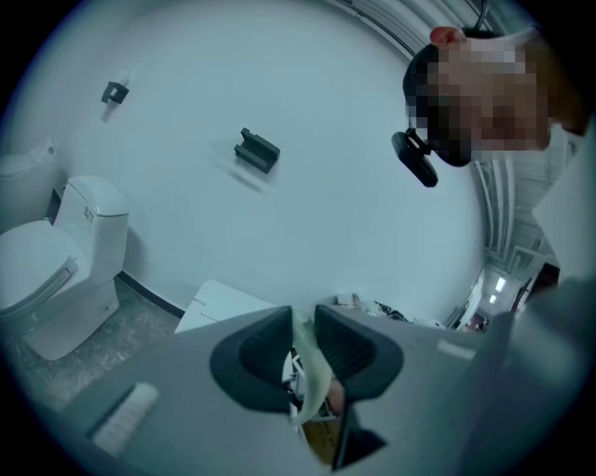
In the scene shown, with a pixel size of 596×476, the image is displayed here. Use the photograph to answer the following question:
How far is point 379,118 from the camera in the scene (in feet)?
1.85

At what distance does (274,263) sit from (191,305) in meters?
0.40

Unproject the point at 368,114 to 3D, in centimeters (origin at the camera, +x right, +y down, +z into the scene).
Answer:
(35.4, -65.1, 55.2)

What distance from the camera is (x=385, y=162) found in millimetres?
636

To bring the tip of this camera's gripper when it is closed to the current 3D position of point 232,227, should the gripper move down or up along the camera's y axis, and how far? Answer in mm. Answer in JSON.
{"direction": "up", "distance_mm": 102}

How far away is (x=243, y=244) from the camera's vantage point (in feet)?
2.08

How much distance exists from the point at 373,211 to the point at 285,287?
63.7 cm

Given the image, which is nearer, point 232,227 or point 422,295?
point 232,227

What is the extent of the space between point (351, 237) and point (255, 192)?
20.72 inches

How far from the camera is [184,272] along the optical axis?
2.015 ft

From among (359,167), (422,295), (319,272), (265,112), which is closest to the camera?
(265,112)

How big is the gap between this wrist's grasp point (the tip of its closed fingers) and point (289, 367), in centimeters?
47.6

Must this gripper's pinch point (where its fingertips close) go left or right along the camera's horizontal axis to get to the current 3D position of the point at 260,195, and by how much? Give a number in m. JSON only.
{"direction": "left", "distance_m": 0.187}

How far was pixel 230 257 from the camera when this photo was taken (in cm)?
64.0

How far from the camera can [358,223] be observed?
0.71 meters

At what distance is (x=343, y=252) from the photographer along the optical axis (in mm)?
736

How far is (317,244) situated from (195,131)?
79.5 centimetres

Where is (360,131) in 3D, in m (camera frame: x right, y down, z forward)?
(0.301, -0.538, 0.573)

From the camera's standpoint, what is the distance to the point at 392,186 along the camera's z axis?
2.235 feet

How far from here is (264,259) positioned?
26.48 inches

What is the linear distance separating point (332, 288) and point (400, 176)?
0.78m

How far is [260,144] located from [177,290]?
88.8cm

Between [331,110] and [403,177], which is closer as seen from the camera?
[331,110]

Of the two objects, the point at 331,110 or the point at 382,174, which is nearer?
the point at 331,110

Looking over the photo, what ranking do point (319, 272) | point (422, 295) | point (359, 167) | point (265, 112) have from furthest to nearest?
point (422, 295) > point (319, 272) > point (359, 167) > point (265, 112)

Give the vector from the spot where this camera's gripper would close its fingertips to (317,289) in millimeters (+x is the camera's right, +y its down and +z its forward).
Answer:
(85, 246, 666)

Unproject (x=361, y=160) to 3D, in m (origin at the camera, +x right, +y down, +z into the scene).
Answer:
(0.304, -0.389, 0.616)
